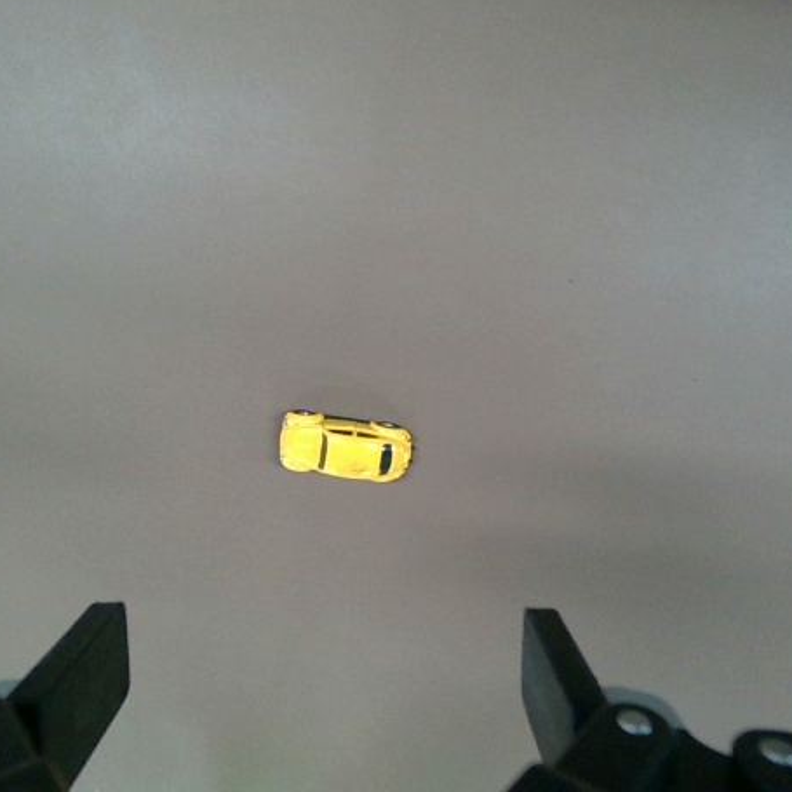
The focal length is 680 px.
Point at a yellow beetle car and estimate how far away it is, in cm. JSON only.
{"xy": [345, 444], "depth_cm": 52.7}
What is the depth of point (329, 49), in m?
0.506
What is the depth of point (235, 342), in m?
0.549
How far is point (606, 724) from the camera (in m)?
0.106
